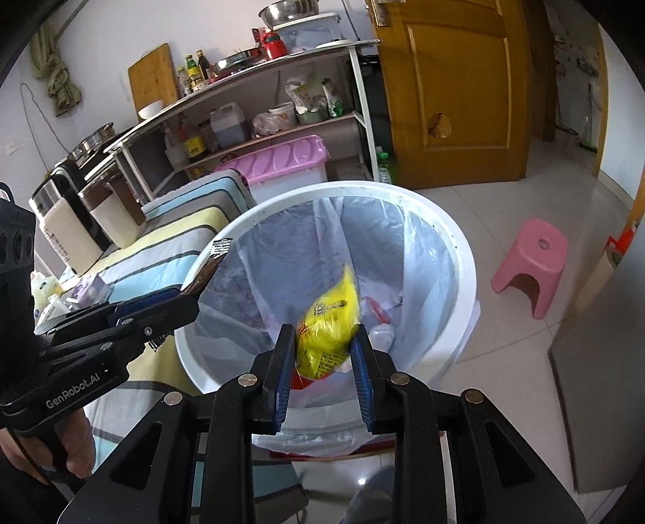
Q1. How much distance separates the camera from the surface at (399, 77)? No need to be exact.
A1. Approximately 73 centimetres.

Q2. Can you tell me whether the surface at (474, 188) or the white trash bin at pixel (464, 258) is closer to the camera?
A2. The white trash bin at pixel (464, 258).

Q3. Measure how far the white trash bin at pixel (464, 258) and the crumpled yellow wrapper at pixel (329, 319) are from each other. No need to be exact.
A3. Approximately 11 centimetres.

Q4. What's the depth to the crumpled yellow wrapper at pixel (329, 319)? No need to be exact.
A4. Approximately 11 centimetres.

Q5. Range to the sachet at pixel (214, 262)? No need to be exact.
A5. Approximately 16 centimetres.

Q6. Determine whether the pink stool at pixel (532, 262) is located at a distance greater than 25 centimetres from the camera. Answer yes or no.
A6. Yes.

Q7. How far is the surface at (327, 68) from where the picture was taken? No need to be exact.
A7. Approximately 91 centimetres.

